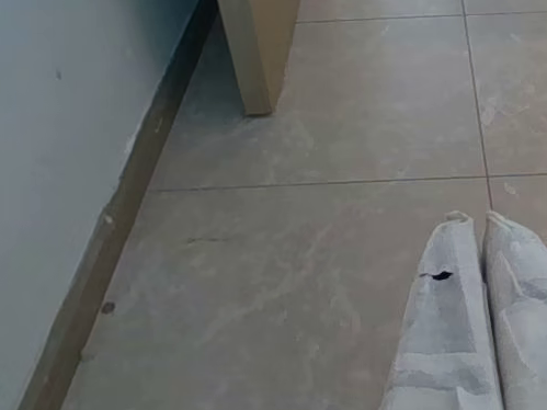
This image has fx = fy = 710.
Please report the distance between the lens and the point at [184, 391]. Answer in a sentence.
That's 96.9 cm.
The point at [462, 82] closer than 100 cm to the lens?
Nope.
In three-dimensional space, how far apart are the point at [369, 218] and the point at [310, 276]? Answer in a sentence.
They're about 15.6 cm apart.
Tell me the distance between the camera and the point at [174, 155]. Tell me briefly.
140.2 cm, roughly.
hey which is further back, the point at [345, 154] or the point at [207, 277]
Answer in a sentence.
The point at [345, 154] is more distant.
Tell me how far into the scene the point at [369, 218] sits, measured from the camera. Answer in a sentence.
It's roughly 117.6 cm from the lens.
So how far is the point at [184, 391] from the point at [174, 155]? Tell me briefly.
approx 55.1 cm
